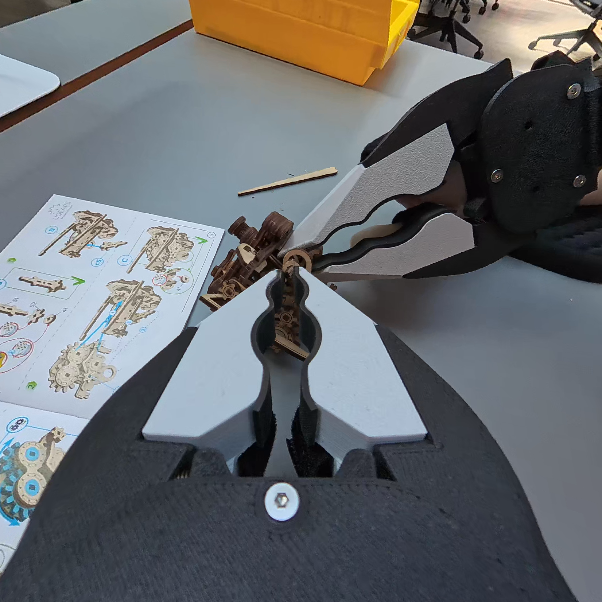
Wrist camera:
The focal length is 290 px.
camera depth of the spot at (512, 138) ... 13.7cm
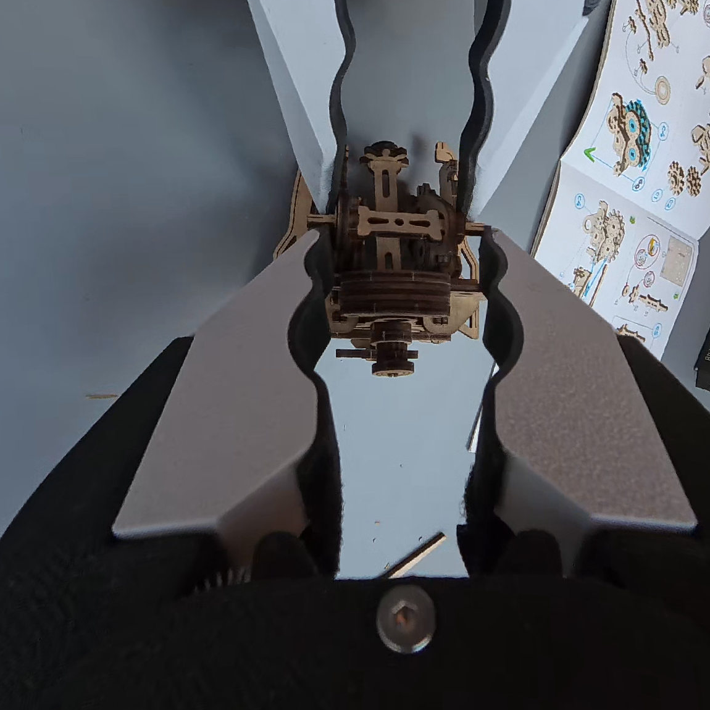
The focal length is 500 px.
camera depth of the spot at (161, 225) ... 16.6cm
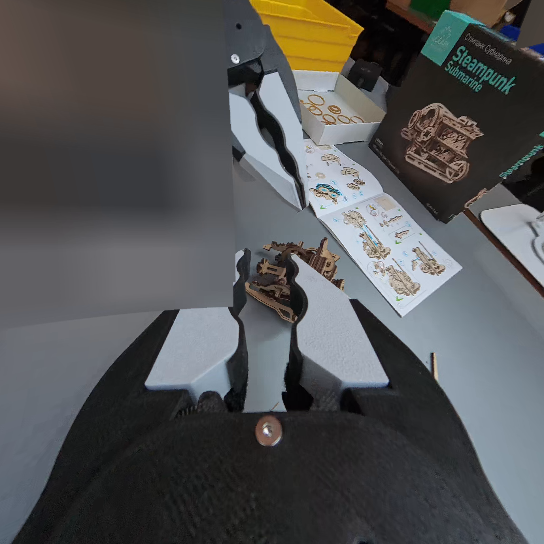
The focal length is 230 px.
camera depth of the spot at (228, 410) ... 17.1cm
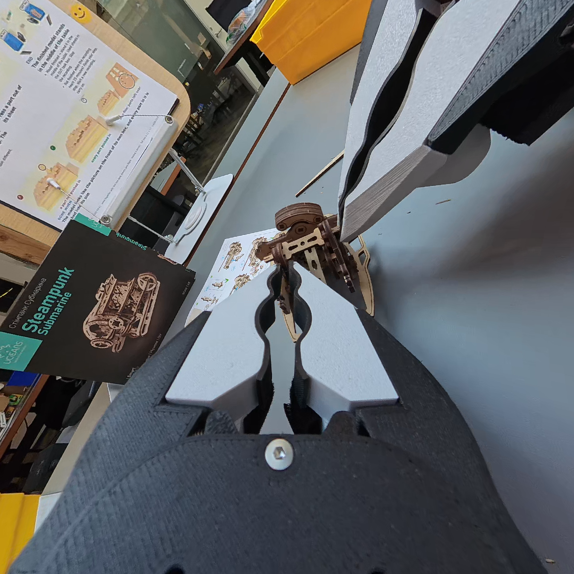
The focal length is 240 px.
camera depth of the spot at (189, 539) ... 4.0cm
